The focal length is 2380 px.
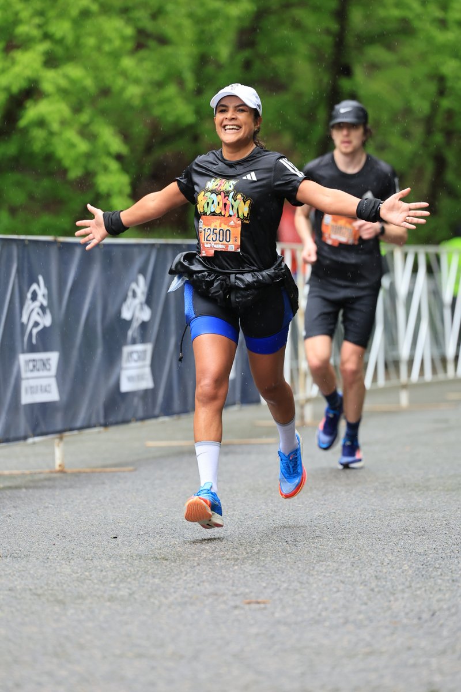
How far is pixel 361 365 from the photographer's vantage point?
16.4m

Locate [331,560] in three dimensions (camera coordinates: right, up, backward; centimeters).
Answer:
(42, -89, -980)

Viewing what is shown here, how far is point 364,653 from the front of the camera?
7.02 metres

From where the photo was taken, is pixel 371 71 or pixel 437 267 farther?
pixel 371 71

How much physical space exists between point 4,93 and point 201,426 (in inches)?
1000

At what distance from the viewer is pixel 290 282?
11594mm

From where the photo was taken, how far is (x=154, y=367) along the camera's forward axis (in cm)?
1984

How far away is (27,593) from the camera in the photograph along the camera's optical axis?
8.78 metres

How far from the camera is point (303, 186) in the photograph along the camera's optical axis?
11.1 m

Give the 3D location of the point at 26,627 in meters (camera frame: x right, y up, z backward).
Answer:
(-0.67, -0.92, -7.76)

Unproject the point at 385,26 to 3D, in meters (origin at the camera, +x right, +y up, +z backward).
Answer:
(3.03, 6.23, -46.41)

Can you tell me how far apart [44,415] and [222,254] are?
576cm

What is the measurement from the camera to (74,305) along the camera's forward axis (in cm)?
1766

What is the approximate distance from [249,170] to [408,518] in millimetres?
2042

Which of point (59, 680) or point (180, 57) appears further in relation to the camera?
point (180, 57)

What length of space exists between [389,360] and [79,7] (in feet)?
28.4

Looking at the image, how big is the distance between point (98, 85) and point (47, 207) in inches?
185

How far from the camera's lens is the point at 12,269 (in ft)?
53.3

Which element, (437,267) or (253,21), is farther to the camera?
(253,21)

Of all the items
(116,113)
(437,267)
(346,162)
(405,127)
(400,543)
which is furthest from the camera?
(405,127)

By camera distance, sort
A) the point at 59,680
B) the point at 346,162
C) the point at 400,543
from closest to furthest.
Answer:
the point at 59,680 < the point at 400,543 < the point at 346,162

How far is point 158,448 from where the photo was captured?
20922mm

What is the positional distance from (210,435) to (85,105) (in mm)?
26913
